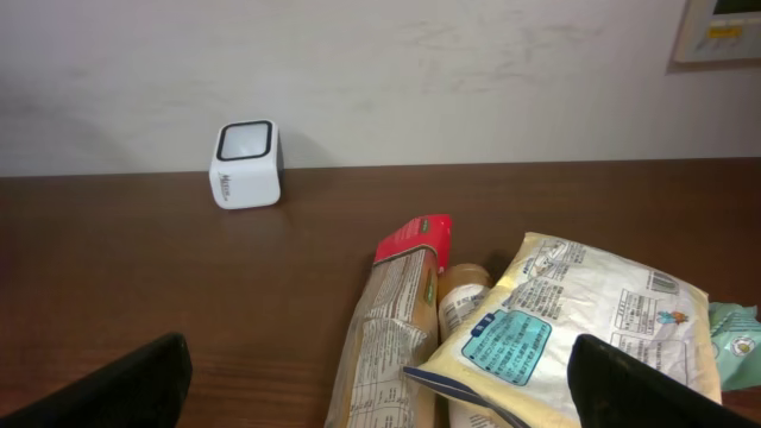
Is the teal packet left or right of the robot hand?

That's right.

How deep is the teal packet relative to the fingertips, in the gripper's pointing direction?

Close to 11.0 centimetres.

